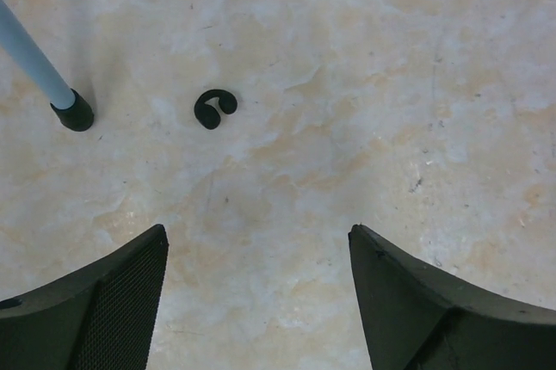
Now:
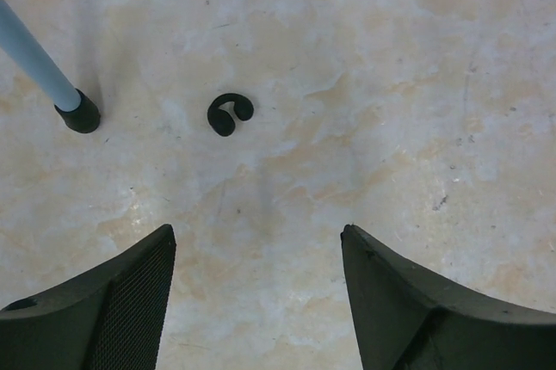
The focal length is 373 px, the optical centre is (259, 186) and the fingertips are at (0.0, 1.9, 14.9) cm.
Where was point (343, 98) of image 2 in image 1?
[320, 90]
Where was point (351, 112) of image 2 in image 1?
[329, 103]
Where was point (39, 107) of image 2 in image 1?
[35, 109]
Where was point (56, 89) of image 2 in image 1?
[53, 88]
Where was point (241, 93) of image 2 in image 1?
[225, 89]
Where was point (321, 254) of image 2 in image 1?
[307, 238]
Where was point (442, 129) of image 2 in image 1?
[414, 116]
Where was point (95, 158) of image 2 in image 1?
[90, 155]
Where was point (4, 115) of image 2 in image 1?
[3, 118]
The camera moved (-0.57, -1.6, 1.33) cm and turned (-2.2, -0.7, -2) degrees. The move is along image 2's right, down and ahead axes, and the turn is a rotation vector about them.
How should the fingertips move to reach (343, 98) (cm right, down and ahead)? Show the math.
Match in image 1: (320, 90)
Lens distortion: small
Corrected for the turn = (320, 90) rotated by (2.2, 0.7, 2) degrees = (329, 77)
Parallax in y = 77 - 98 = -21 px
Pixels from centre = 77 - 186 = -109 px
Depth = (focal length * move down - pixels from centre * move ahead) / parallax = (373 * (-1.6) - (-109) * 1.33) / (-21) = (-596.8 - (-144.97)) / (-21) = -451.83 / (-21) = 21.5 cm
Right of the camera = (x - centre x) * depth / focal length = (343 - 259) * 21.5 / 373 = 4.8 cm
Down from the camera = (y - centre y) * depth / focal length = (98 - 186) * 21.5 / 373 = -5.1 cm
From the fingertips = (right, down, depth) - fingertips = (4.8, -5.1, 21.5) - (0.0, 1.9, 14.9) = (4.8, -7.0, 6.6) cm
Between the fingers? no
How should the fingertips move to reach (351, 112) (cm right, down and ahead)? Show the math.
Match in image 1: (329, 103)
Lens distortion: small
Corrected for the turn = (329, 103) rotated by (2.2, 0.7, 2) degrees = (338, 90)
Parallax in y = 90 - 112 = -22 px
Pixels from centre = 90 - 186 = -96 px
Depth = (focal length * move down - pixels from centre * move ahead) / parallax = (373 * (-1.6) - (-96) * 1.33) / (-22) = (-596.8 - (-127.68)) / (-22) = -469.12 / (-22) = 21.3 cm
Right of the camera = (x - centre x) * depth / focal length = (351 - 259) * 21.3 / 373 = 5.3 cm
Down from the camera = (y - centre y) * depth / focal length = (112 - 186) * 21.3 / 373 = -4.2 cm
From the fingertips = (right, down, depth) - fingertips = (5.3, -4.2, 21.3) - (0.0, 1.9, 14.9) = (5.3, -6.1, 6.4) cm
Between the fingers? no
